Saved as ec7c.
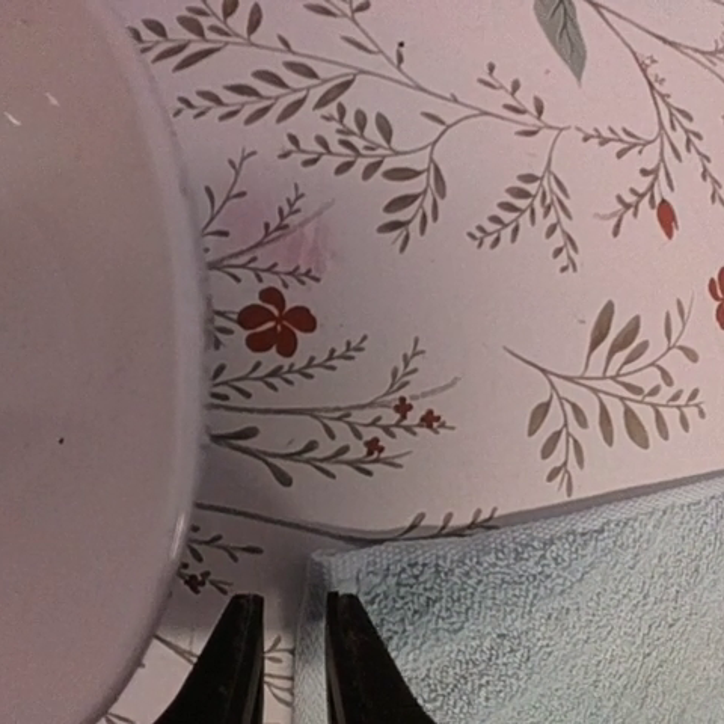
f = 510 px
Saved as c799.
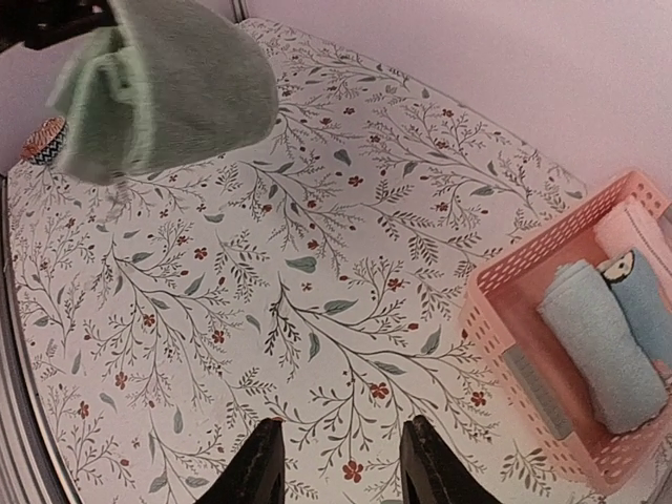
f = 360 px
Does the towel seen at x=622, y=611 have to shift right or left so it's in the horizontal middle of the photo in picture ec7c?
Left
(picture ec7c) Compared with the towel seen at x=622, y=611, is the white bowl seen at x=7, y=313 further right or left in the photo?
Left
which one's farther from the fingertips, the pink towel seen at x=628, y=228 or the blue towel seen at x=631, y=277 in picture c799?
The pink towel
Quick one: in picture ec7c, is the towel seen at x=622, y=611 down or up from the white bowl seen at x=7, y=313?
Down
